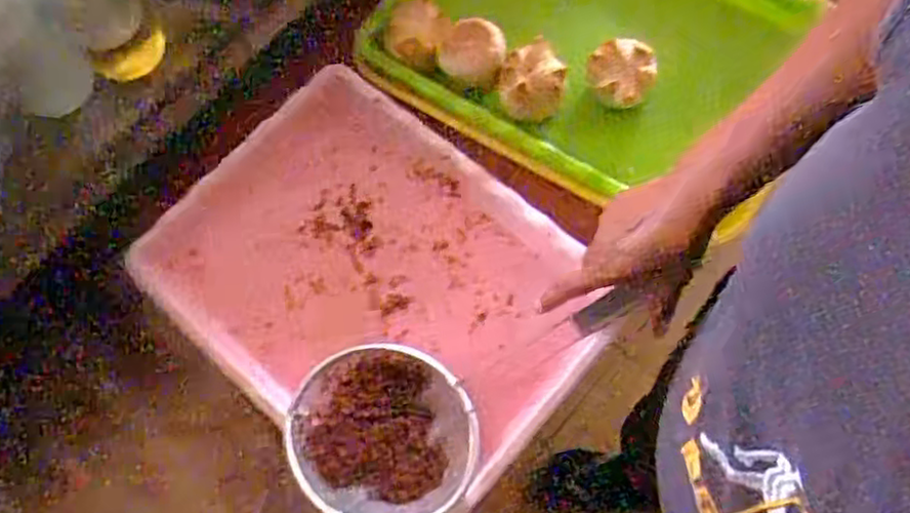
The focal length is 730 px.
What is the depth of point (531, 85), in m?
0.648
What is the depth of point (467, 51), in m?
0.670
